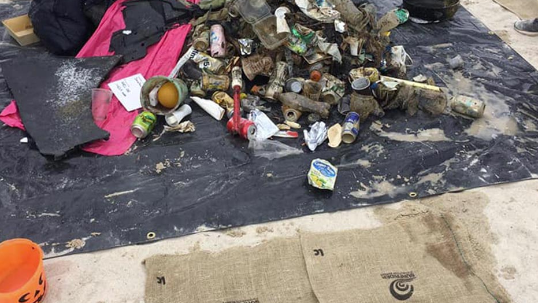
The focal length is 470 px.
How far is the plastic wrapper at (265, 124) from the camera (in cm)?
284.4
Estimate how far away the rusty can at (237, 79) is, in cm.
309.0
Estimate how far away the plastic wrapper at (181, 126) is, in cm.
288.1
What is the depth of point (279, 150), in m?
2.74
